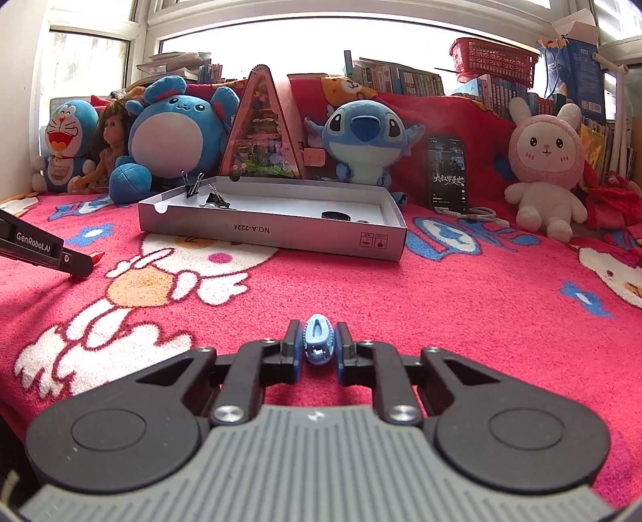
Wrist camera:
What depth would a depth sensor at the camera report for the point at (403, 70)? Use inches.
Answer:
Around 22.4 in.
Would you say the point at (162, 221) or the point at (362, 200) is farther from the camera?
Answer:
The point at (362, 200).
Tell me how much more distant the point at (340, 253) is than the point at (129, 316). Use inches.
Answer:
Around 4.9 in.
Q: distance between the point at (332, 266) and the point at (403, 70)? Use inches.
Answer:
Around 21.8 in.
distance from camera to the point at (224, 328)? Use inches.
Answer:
Around 7.0 in.
